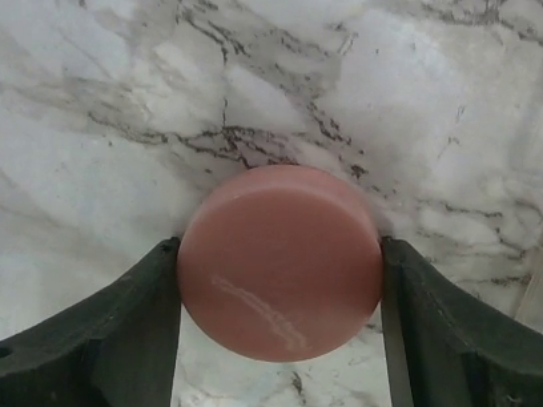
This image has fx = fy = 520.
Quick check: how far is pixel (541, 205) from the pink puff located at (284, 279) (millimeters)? Pixel (541, 205) and the pink puff located at (284, 279) are 77 mm apart.
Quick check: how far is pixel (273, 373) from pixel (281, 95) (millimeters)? Pixel (273, 373) and pixel (281, 95) are 93 mm apart.
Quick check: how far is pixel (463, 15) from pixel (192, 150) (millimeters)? Pixel (463, 15) and pixel (192, 150) are 78 mm apart.
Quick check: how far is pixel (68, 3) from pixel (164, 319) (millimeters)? Pixel (68, 3) and pixel (164, 319) are 84 mm apart.
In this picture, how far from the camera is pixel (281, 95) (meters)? The camera sees pixel (281, 95) at a depth of 0.135 m.
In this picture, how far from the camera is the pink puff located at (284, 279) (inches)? The pink puff located at (284, 279) lies at roughly 5.3 in from the camera.
